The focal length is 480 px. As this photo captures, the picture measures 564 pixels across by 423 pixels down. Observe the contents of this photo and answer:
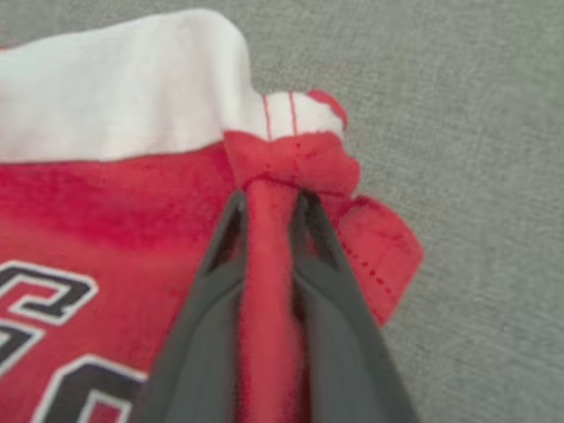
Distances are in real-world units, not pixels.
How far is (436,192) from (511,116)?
41 millimetres

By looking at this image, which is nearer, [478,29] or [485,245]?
[485,245]

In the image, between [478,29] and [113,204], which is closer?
[113,204]

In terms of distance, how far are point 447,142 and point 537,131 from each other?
30 mm

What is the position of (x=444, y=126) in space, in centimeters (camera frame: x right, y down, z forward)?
(5.5, -2.9, 16.5)

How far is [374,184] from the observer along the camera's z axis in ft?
0.516

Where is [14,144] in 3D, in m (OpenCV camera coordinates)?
(-0.088, -0.022, 0.151)

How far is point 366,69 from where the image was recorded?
0.177m

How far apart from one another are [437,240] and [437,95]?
55mm

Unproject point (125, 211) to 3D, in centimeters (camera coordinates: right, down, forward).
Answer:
(-4.8, 0.0, 14.5)

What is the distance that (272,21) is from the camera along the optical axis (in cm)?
19.0

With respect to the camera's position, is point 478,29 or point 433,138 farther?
point 478,29

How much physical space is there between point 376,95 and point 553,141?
0.060 meters

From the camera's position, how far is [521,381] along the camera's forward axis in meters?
0.133

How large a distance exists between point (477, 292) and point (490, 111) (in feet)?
0.212

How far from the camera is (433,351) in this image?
0.137 meters

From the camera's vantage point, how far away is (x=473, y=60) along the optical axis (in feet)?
0.580

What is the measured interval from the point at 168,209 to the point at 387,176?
0.232 feet

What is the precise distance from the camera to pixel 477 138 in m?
0.163

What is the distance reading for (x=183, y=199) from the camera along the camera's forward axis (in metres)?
0.146

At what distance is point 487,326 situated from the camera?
139 millimetres
